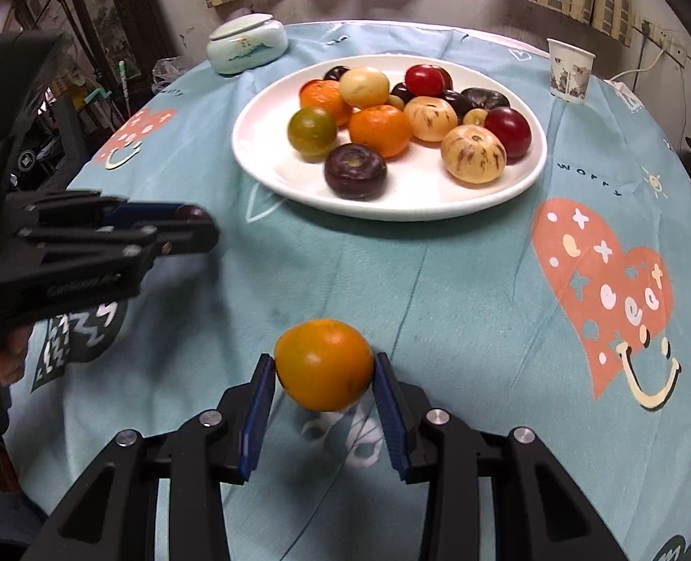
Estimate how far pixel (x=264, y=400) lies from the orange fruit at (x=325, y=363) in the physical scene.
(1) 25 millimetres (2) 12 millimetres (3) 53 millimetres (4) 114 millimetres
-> (1) 25 millimetres
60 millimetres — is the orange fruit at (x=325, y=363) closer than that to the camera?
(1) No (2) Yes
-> (1) No
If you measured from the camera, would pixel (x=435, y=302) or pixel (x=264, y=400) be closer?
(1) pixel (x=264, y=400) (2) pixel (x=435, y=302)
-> (1) pixel (x=264, y=400)
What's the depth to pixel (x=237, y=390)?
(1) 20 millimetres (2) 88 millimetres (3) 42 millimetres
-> (2) 88 millimetres
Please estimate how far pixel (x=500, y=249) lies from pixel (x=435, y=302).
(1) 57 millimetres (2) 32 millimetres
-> (1) 57 millimetres
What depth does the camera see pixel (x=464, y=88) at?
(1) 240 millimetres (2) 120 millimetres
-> (1) 240 millimetres
